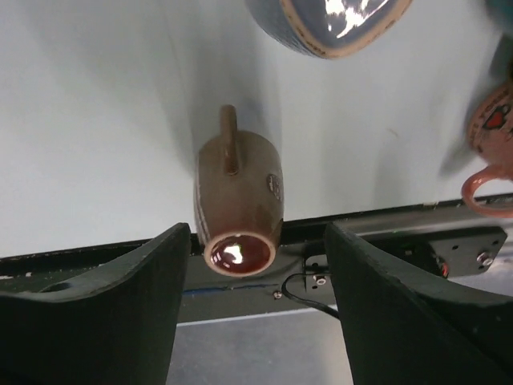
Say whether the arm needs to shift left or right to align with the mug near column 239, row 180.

Left

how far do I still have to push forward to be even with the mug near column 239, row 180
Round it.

2 inches

